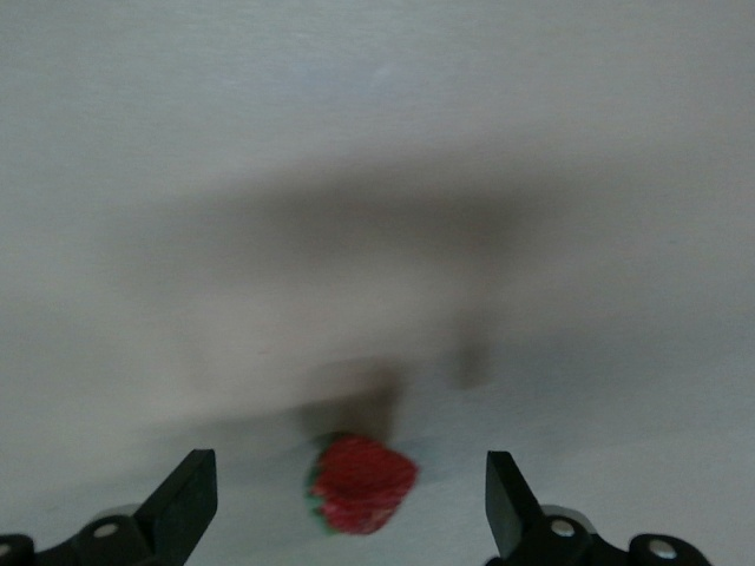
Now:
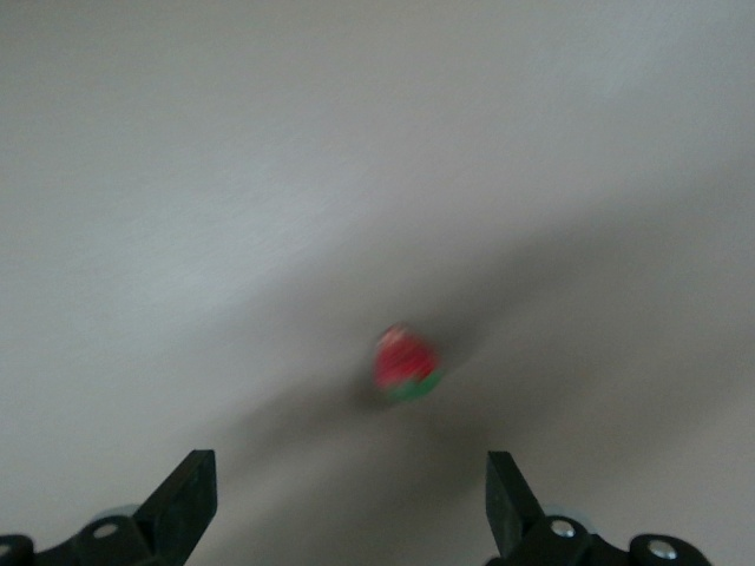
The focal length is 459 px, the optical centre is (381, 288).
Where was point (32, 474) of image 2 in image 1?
out of view
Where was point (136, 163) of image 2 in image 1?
out of view
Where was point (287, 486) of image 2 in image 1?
out of view
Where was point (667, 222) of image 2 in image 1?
out of view
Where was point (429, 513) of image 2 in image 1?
out of view
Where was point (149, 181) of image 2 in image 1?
out of view
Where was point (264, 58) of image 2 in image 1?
out of view
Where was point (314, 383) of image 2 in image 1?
out of view
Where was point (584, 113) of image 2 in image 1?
out of view
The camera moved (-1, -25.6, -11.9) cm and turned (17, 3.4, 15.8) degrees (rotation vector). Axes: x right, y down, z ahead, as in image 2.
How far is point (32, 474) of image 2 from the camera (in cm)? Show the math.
Same point in image 1: out of view, so can't triangulate
Estimated depth ≈ 22.5 cm
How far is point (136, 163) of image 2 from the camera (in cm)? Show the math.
Same point in image 1: out of view, so can't triangulate
Estimated depth ≈ 22.5 cm
